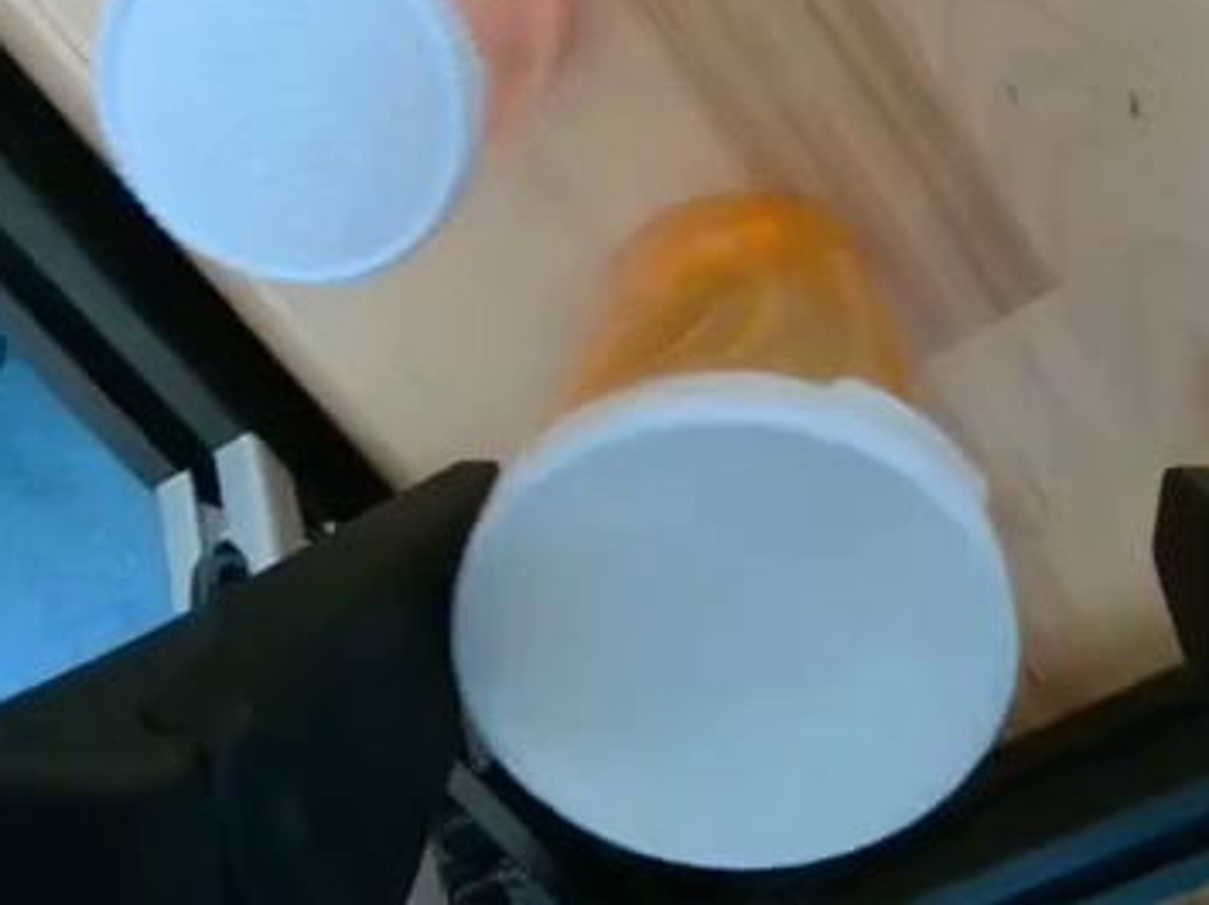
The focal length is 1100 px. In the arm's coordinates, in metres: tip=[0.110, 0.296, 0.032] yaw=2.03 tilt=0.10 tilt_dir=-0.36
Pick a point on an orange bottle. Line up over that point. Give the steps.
Orange bottle: at (739, 278)
Going straight down, the gripper lands at: (852, 488)
Gap right in the picture ≈ -0.012 m
Gap up in the picture ≈ 0.015 m
Picture right, in the arm's axes = (cos(yaw), sin(yaw)) = (cos(2.03), sin(2.03)) = (-0.443, 0.896)
Picture up, in the arm's axes = (-sin(yaw), cos(yaw)) = (-0.896, -0.443)
Move = gap right × picture right + gap up × picture up = -0.012 × (-0.443, 0.896) + 0.015 × (-0.896, -0.443) = (-0.008, -0.017) m
Target = tip + move = (0.110, 0.296) + (-0.008, -0.017) = (0.102, 0.279) m
Length of the move = √((-0.008)² + (-0.017)²) = 0.019 m
Lined up already (within 0.02 m)? 0.019 < 0.02, so yes
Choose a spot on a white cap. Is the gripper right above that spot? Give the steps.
White cap: at (285, 59)
Going straight down, the gripper lands at: (852, 488)
Gap right in the picture ≈ -0.040 m
Gap up in the picture ≈ 0.046 m
Picture right, in the arm's axes = (cos(yaw), sin(yaw)) = (cos(2.03), sin(2.03)) = (-0.443, 0.896)
Picture up, in the arm's axes = (-sin(yaw), cos(yaw)) = (-0.896, -0.443)
Move = gap right × picture right + gap up × picture up = -0.040 × (-0.443, 0.896) + 0.046 × (-0.896, -0.443) = (-0.023, -0.056) m
Target = tip + move = (0.110, 0.296) + (-0.023, -0.056) = (0.087, 0.240) m
Length of the move = √((-0.023)² + (-0.056)²) = 0.061 m
Lined up (within 0.02 m)? 0.061 ≥ 0.02, so no
